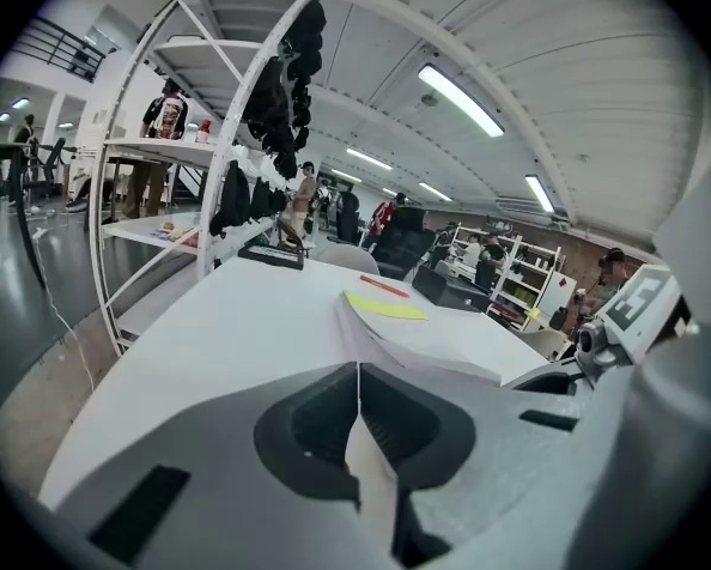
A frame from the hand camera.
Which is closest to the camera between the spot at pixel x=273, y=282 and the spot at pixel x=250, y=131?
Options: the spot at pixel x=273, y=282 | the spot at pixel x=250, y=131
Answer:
the spot at pixel x=273, y=282
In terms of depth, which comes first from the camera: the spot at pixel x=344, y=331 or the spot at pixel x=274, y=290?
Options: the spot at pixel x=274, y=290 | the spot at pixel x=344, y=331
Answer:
the spot at pixel x=344, y=331
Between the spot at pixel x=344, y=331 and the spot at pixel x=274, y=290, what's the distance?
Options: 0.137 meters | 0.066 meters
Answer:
0.137 meters
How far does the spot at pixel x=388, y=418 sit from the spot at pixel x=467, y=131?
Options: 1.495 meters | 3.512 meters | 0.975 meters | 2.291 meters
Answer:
3.512 meters
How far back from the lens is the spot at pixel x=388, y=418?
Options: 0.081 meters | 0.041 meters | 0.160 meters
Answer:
0.081 meters
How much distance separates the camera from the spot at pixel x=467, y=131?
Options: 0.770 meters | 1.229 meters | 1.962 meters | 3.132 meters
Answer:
1.962 meters
